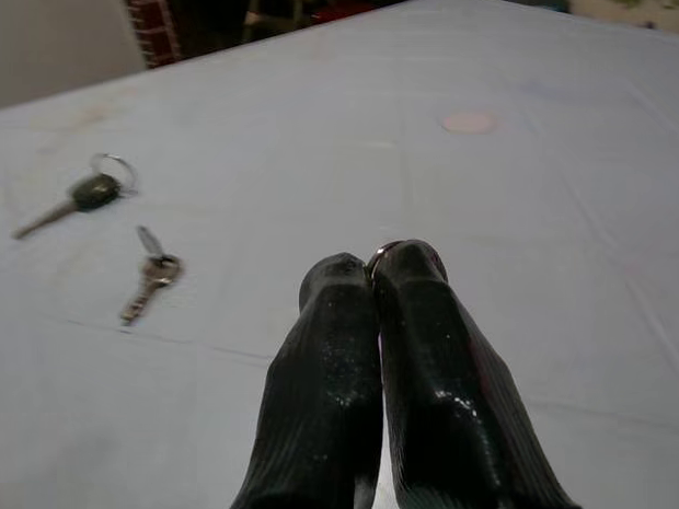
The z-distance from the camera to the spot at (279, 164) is 35.7 cm.
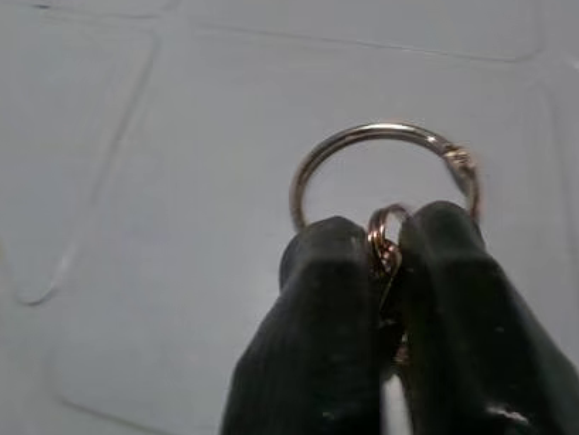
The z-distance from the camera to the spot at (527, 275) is 11.2 cm.
